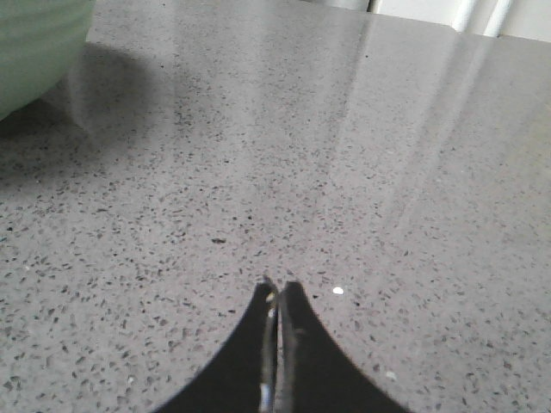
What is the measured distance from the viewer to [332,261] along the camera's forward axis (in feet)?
0.623

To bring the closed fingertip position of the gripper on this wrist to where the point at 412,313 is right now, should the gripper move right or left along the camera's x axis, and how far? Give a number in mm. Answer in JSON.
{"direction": "right", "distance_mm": 54}

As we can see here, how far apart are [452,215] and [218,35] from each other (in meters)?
0.291

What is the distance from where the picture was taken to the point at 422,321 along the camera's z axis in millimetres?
171

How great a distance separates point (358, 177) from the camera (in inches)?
9.84

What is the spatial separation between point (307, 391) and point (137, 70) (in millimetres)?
303

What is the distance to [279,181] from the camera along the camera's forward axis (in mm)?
233

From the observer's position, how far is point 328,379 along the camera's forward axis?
0.071 meters

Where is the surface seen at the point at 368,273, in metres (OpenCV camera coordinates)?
(0.040, 0.034, 0.188)

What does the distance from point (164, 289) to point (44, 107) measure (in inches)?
6.32

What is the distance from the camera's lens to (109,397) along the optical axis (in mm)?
128

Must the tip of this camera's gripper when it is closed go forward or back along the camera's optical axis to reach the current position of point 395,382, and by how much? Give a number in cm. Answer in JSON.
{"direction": "forward", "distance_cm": 3.0}

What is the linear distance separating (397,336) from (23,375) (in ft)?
0.418

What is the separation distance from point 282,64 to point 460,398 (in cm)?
30.6

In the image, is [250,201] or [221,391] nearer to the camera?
[221,391]

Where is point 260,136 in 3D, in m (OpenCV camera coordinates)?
(-0.012, -0.039, 0.271)

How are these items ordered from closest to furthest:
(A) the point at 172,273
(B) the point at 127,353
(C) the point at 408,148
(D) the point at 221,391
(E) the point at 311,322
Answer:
1. (D) the point at 221,391
2. (E) the point at 311,322
3. (B) the point at 127,353
4. (A) the point at 172,273
5. (C) the point at 408,148

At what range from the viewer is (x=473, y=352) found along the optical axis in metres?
0.163

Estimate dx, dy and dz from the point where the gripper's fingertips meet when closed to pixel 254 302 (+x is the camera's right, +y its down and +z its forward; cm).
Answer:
(-0.6, -0.7, -1.8)

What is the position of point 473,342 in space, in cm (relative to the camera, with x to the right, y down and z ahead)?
(7.6, 5.7, 16.7)

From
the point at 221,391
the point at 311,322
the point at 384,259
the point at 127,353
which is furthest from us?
the point at 384,259

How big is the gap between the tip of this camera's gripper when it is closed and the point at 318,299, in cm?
5.7

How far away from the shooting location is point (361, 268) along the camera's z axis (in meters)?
0.189

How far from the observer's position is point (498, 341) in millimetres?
169

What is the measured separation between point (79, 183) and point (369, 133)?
19.0 centimetres

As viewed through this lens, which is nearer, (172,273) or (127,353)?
(127,353)

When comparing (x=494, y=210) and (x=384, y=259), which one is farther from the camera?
(x=494, y=210)
